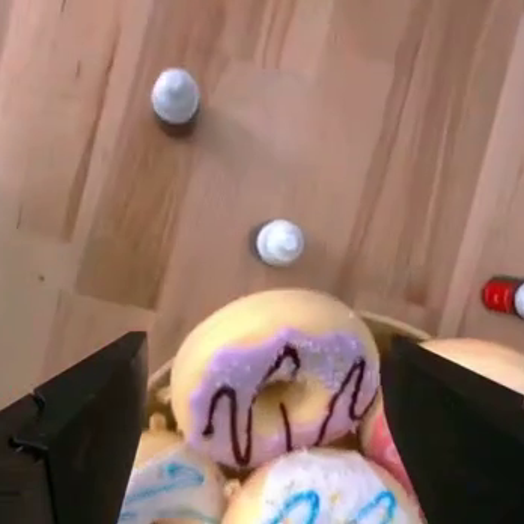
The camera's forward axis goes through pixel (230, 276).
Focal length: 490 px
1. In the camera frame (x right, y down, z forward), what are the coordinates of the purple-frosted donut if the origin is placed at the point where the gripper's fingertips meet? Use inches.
(0.3, 0.4, 2.3)
